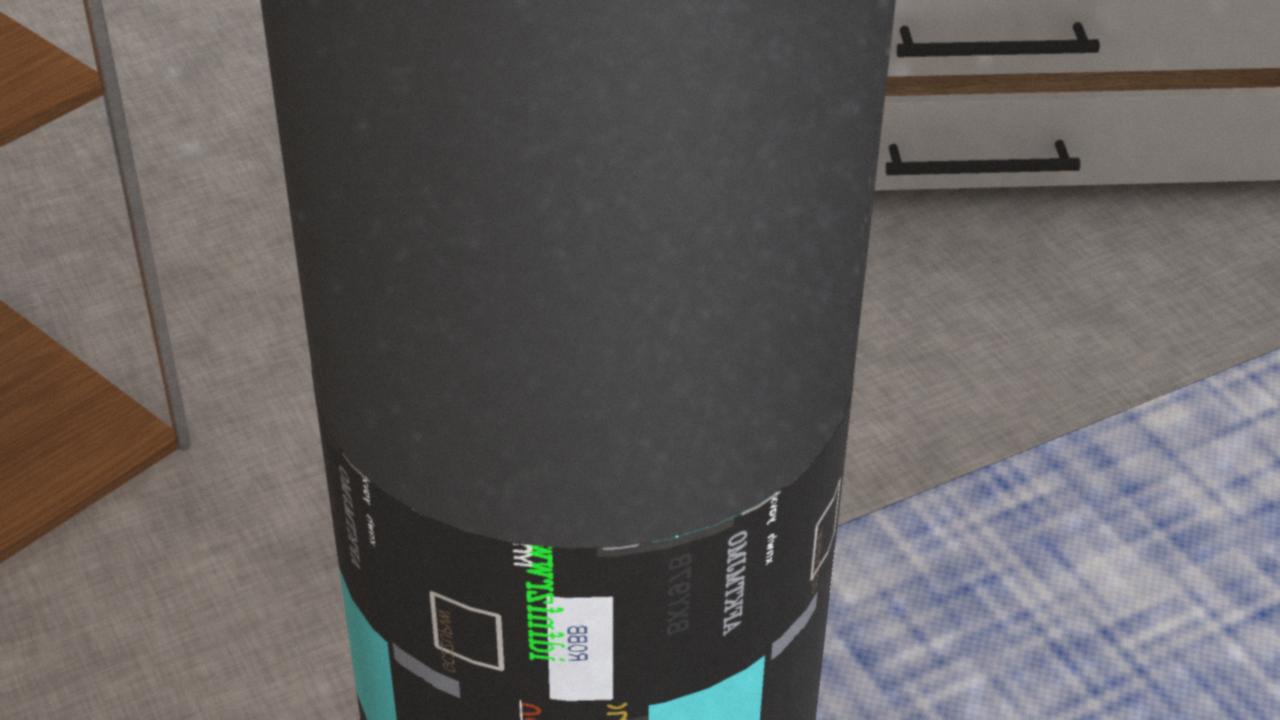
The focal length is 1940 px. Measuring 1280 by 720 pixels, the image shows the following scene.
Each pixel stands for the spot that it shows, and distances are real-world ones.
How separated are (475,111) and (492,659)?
104mm

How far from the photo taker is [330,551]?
4.487 feet

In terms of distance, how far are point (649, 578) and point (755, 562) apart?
19mm

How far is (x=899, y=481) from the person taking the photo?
1.424 m

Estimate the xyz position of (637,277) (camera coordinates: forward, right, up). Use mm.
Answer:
(250, 0, 11)

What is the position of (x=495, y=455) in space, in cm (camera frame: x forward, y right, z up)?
(27.3, -2.0, -1.3)

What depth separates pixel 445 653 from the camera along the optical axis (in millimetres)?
308

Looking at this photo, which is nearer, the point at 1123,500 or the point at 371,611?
the point at 371,611

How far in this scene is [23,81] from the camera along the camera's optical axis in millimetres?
1226

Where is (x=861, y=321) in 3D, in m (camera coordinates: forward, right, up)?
(1.558, 0.178, 0.031)

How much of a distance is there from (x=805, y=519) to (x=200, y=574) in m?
1.104

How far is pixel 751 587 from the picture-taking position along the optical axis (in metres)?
0.302

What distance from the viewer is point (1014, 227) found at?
1.652 m

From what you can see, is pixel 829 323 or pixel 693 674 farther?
pixel 693 674

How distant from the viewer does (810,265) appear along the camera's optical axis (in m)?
0.266

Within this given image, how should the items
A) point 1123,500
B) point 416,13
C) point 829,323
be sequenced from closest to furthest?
1. point 416,13
2. point 829,323
3. point 1123,500

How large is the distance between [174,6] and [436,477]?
1716mm

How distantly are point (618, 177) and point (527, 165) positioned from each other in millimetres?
11

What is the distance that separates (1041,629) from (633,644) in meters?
0.203

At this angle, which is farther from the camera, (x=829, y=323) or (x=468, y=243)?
(x=829, y=323)

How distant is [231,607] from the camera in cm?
132.8

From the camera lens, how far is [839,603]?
48.0cm

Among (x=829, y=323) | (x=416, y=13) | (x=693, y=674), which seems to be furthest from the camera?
(x=693, y=674)
